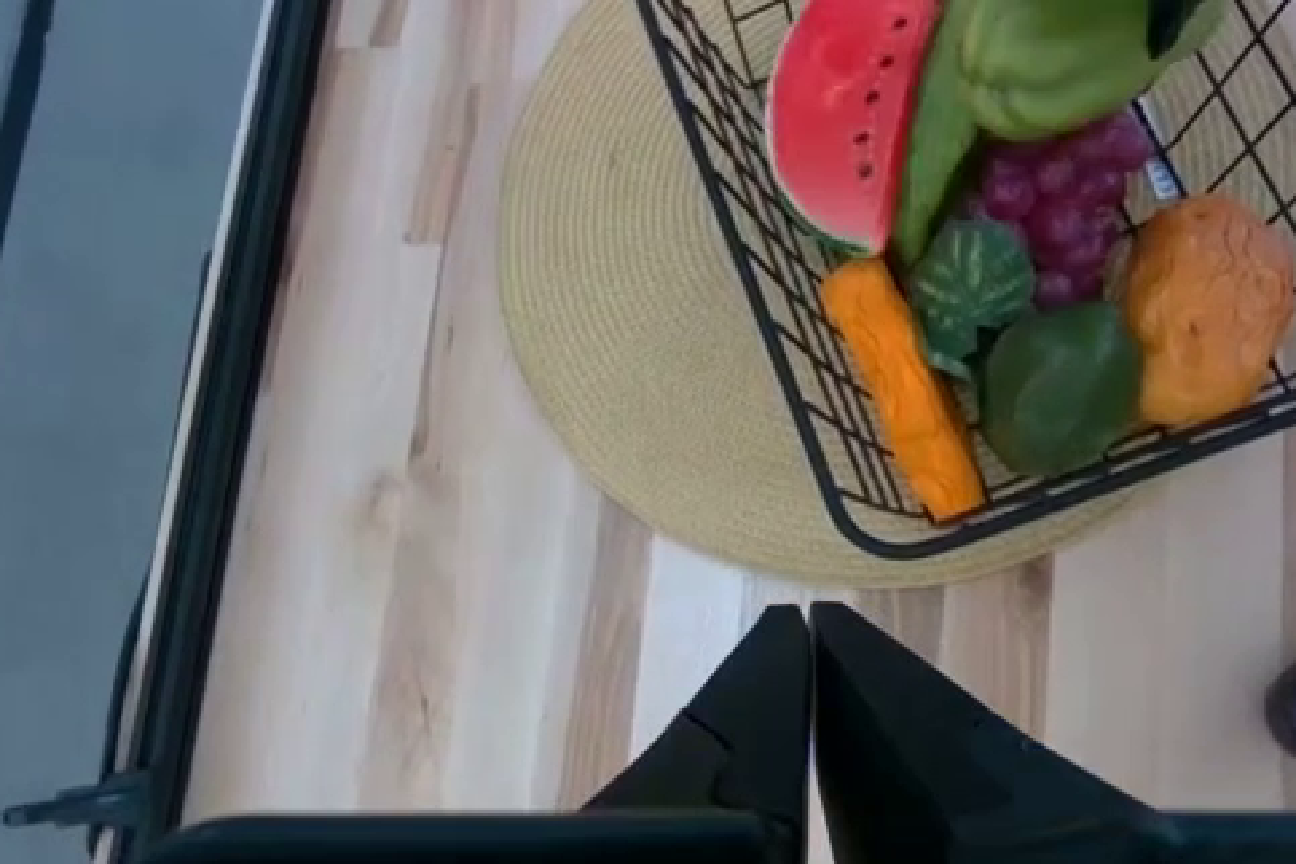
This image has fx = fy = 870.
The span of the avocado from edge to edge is 0.056 m.
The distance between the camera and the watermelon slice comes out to 0.361 m.
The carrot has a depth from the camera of 0.358 m.
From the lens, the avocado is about 0.322 m away.
